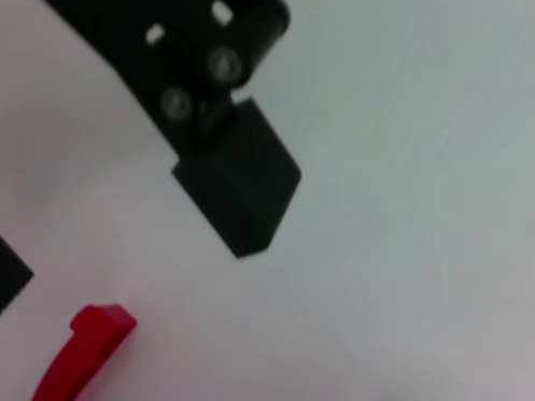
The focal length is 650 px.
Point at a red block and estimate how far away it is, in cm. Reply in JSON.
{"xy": [87, 348], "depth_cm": 19.4}
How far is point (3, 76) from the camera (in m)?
0.23
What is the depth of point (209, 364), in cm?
20.3
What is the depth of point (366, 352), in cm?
20.0
